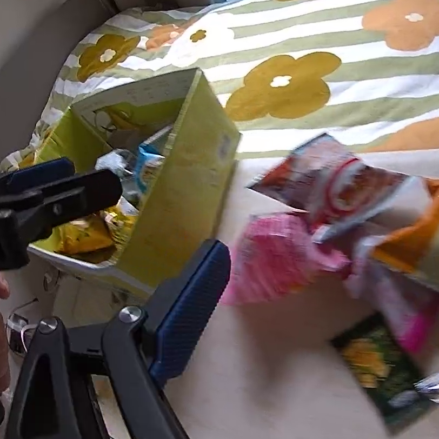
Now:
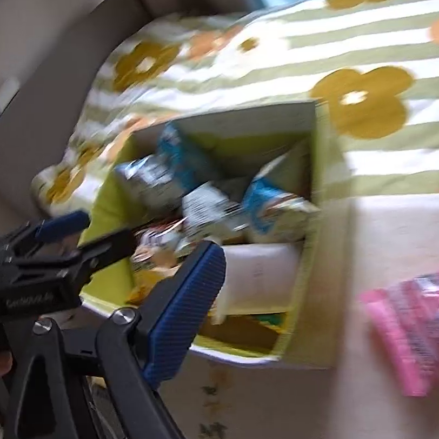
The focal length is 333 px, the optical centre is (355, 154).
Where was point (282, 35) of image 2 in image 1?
[230, 26]
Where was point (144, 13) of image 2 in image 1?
[110, 7]
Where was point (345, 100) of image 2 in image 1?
[273, 83]
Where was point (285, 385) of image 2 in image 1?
hidden
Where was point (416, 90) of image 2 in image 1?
[340, 72]
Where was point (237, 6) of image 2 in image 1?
[197, 0]
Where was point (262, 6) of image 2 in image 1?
[220, 0]
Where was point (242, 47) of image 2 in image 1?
[193, 38]
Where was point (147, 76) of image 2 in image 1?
[107, 66]
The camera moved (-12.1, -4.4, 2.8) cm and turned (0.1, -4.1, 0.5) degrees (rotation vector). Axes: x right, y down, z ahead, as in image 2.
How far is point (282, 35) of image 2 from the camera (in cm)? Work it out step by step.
Match in image 1: (230, 26)
Lens distortion: too large to triangulate
Depth by eye: about 101.9 cm
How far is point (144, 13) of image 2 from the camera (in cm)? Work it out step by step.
Match in image 1: (110, 7)
Lens distortion: too large to triangulate
Depth by eye: about 128.2 cm
